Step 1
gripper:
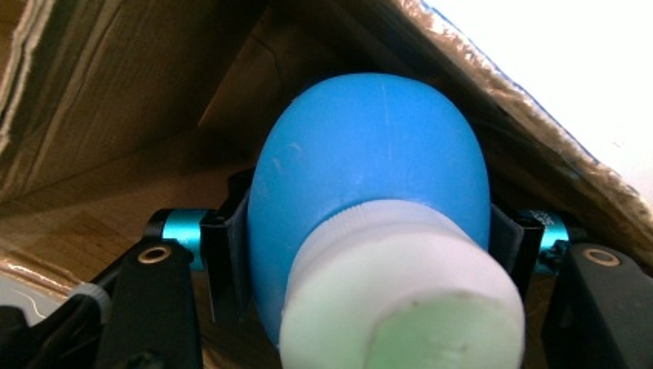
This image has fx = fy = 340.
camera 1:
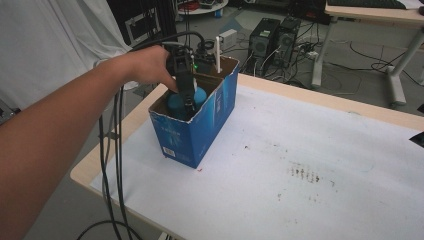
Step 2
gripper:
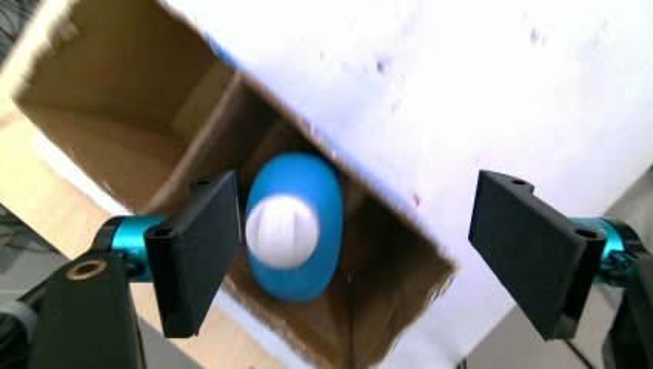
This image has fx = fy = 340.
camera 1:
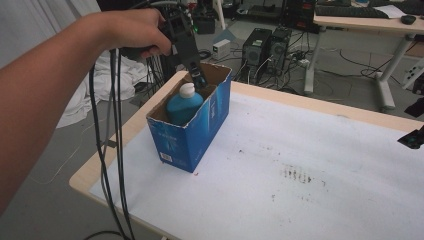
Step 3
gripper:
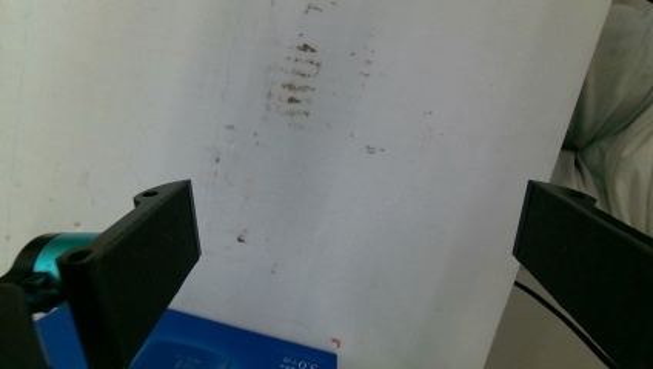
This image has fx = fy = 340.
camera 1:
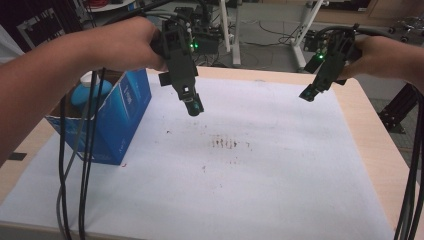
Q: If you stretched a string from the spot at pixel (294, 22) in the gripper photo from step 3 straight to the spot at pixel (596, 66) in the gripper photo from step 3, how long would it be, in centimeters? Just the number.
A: 36.1
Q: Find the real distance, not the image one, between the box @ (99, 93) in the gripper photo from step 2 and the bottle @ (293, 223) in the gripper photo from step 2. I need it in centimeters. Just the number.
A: 19.1
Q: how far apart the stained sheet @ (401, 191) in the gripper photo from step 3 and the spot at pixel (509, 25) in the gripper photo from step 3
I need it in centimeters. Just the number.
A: 16.8
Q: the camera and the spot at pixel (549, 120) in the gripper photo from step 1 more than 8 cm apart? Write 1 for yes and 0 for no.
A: 0
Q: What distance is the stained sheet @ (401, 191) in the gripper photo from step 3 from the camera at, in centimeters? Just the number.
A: 30.2
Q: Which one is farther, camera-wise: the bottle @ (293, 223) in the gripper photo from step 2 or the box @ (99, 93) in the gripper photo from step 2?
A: box
